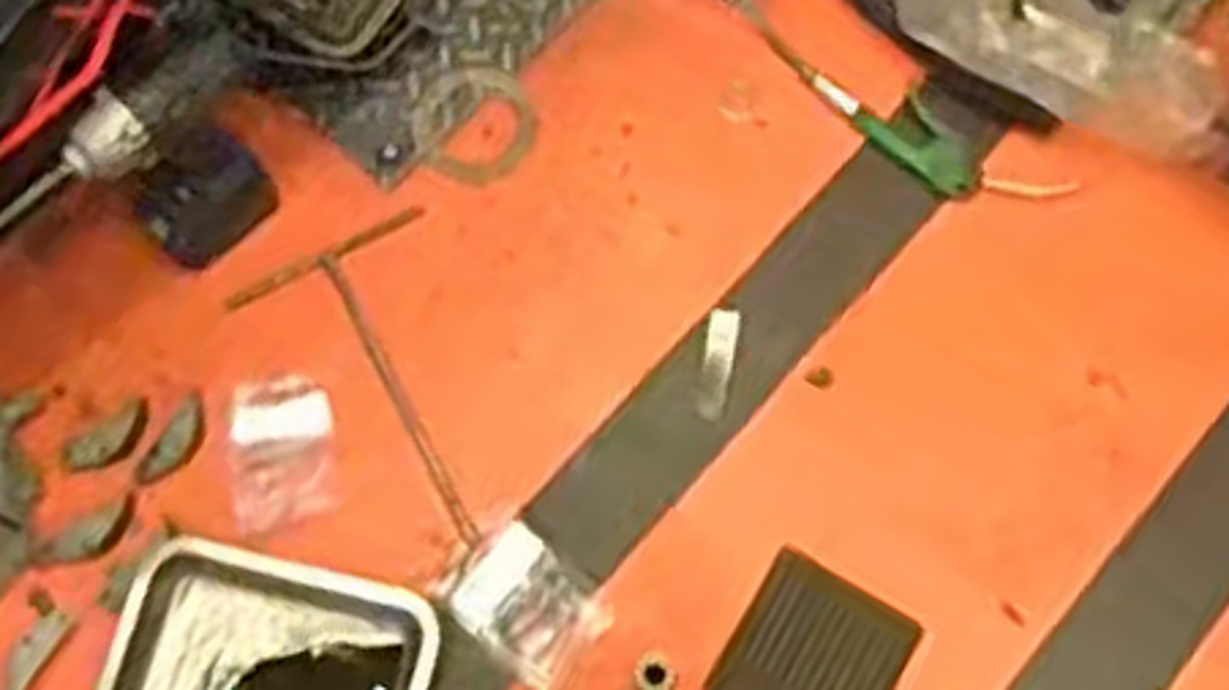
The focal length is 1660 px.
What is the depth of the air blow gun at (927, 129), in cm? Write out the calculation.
Edge pixels: (819, 73), (979, 190)
True size ≈ 18.6 cm
Size in the image = √((979 − 819)² + (190 − 73)²) = 198 px
Depth = focal length × true size / size in the image = 1660 × 18.6 / 198 = 155.9 cm
